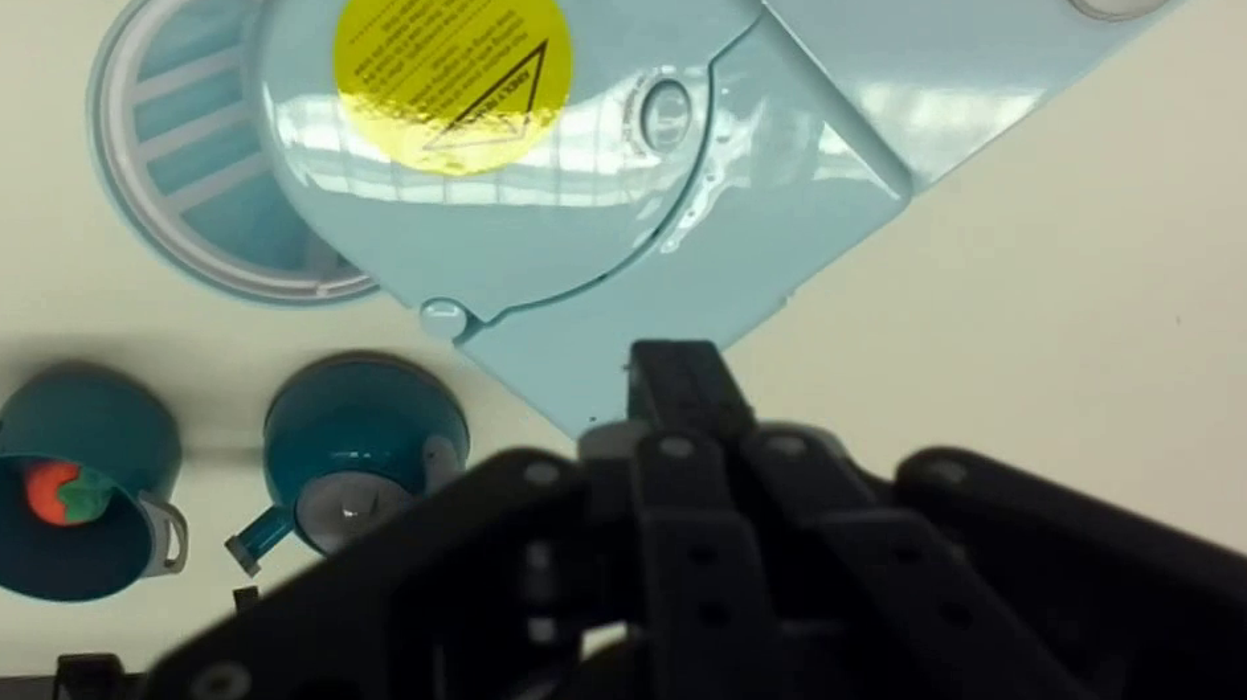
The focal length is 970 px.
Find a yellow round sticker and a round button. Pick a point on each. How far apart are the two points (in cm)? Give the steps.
Yellow round sticker: pixel (453, 52), depth ≈ 26.1 cm
Round button: pixel (665, 115), depth ≈ 27.0 cm
Difference across the image ≈ 6.1 cm
Depth difference = 27.0 − 26.1 = 0.9 cm
Straight-line distance = √(difference across the image² + depth difference²) = √(6.1² + 0.9²) = 6.2 cm
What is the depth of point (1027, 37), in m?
0.264
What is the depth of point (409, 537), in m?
0.107
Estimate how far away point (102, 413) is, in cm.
54.9
